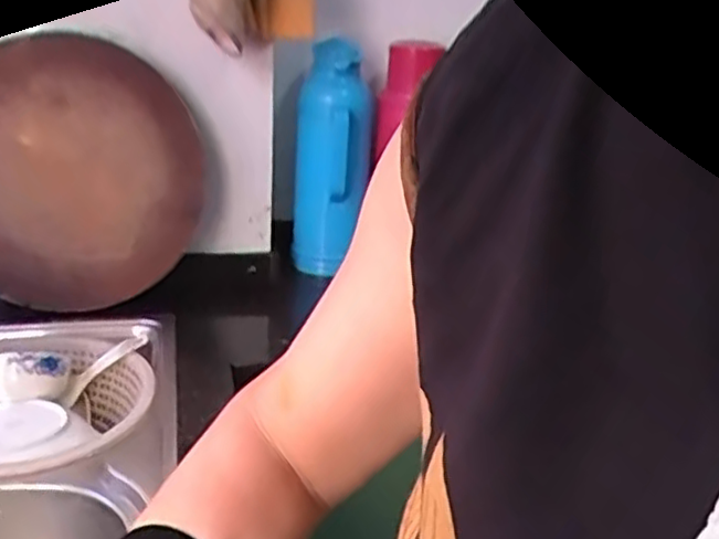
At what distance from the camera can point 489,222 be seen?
0.820 feet

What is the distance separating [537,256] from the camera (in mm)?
223

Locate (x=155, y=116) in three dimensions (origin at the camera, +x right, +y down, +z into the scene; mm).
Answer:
(-280, -210, 1026)

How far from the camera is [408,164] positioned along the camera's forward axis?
0.29 metres

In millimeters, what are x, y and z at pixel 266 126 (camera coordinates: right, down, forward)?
(-135, -208, 1084)

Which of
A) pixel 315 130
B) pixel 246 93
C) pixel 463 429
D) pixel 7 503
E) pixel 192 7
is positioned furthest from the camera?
pixel 315 130

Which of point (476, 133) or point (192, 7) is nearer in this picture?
point (476, 133)

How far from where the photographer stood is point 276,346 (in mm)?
1256

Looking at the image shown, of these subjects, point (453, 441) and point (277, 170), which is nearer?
point (453, 441)

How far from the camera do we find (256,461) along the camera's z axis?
0.38m

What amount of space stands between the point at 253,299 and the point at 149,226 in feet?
0.80

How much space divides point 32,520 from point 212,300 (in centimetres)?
39.0

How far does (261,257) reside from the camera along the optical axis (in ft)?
3.72

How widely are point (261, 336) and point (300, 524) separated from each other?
817 millimetres

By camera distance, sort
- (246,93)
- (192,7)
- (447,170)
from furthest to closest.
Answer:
(246,93), (192,7), (447,170)

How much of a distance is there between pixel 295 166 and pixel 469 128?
0.93 metres

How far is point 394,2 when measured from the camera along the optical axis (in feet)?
3.59

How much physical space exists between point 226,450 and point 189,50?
706 mm

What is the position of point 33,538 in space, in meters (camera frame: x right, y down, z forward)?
(-0.322, 0.266, 0.738)

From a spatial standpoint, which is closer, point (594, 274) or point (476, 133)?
point (594, 274)

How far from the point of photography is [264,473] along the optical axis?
1.257 feet

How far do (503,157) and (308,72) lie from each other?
3.264 ft

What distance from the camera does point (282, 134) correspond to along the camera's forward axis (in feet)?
3.70
